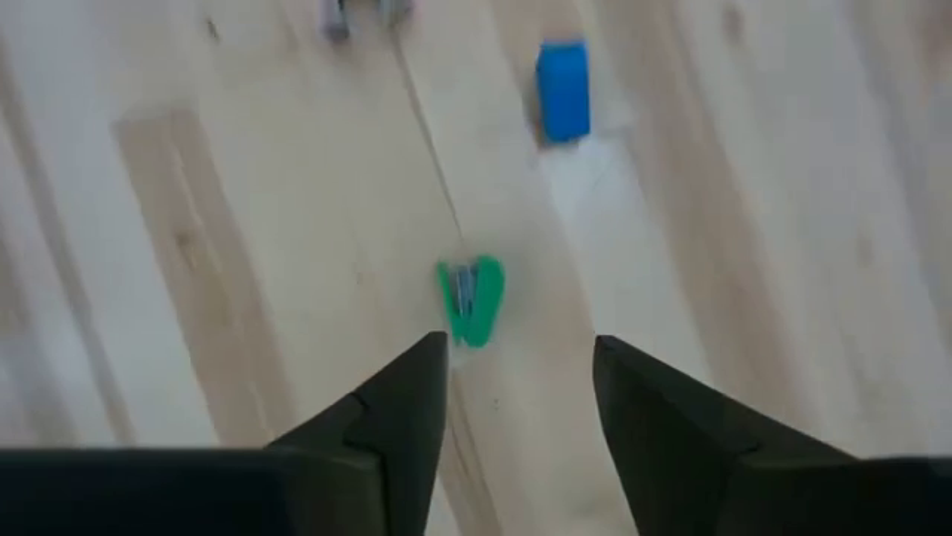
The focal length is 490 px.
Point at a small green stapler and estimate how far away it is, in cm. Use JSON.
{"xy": [472, 302], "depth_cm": 20.2}
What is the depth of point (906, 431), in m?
0.220
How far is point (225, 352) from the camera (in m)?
0.215
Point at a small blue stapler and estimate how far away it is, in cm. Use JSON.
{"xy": [563, 90], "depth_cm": 19.5}
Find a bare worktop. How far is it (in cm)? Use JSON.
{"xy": [223, 224], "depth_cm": 21.4}
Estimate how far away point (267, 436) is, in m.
0.216
